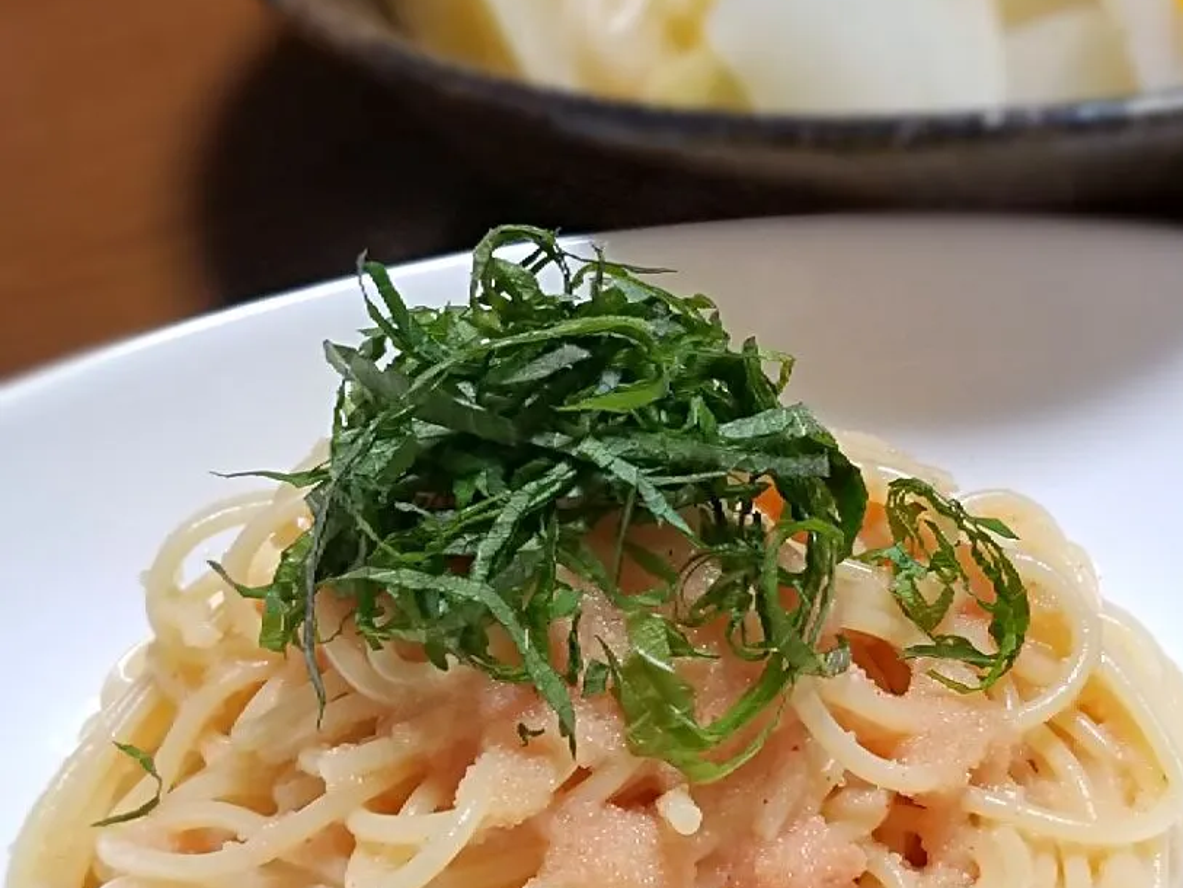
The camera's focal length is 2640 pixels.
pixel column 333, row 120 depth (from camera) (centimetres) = 43.2
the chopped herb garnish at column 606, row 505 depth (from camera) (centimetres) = 27.2
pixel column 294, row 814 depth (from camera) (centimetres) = 27.4
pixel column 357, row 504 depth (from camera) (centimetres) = 26.9
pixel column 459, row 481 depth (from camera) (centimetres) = 27.1
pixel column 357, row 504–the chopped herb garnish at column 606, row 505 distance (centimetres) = 2.5
